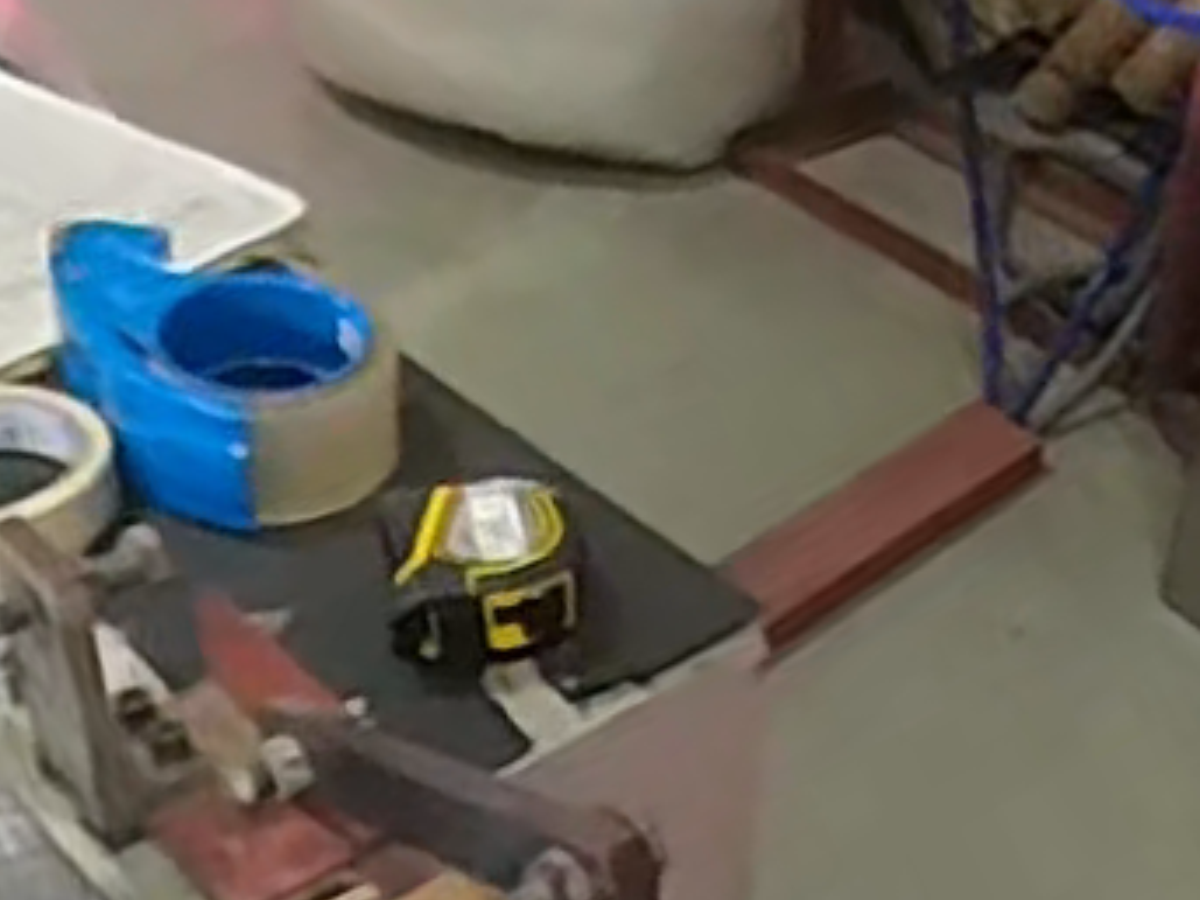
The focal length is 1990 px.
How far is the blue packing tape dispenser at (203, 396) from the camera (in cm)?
77.2
